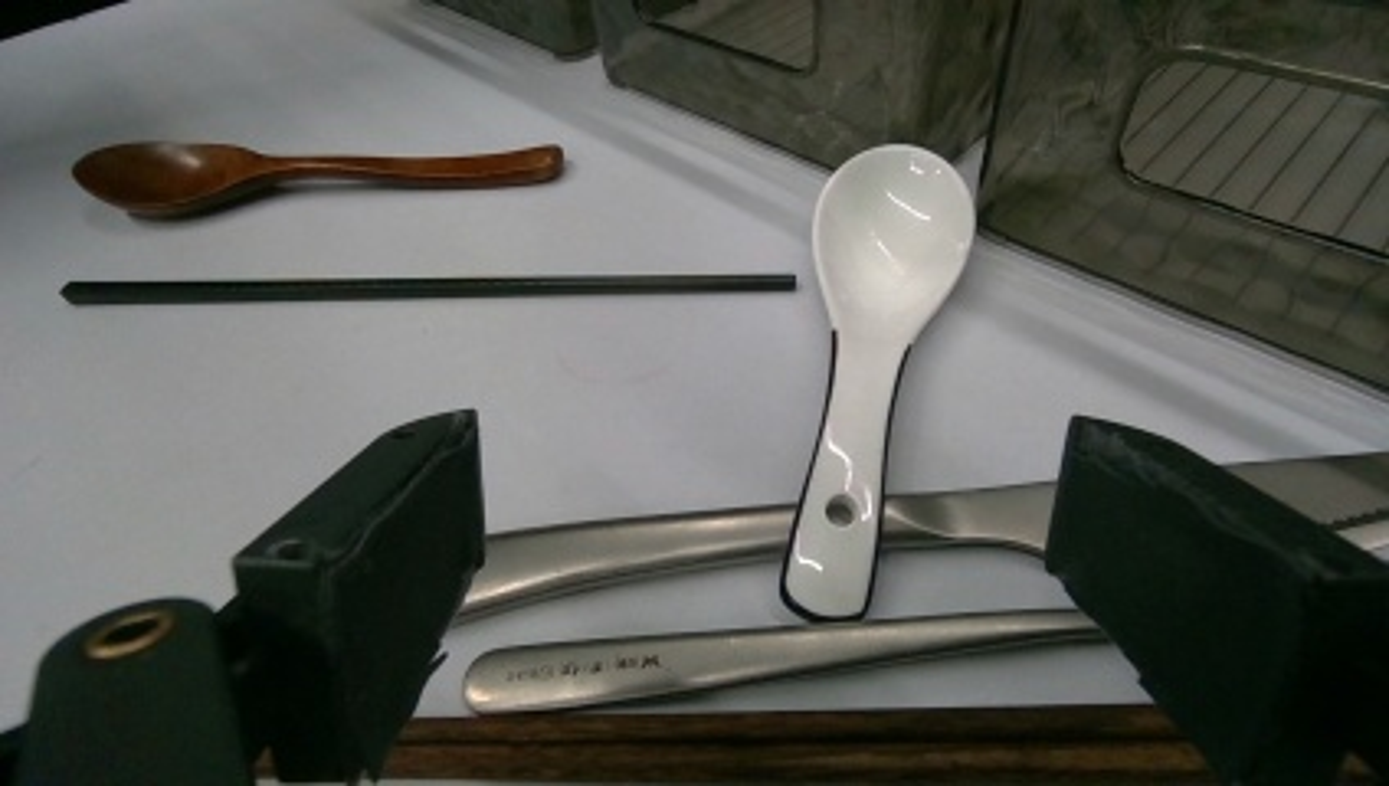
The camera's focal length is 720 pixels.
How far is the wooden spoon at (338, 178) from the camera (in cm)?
26.7
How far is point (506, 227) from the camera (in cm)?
23.5
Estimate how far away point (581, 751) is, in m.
0.122
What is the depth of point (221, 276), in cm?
23.7
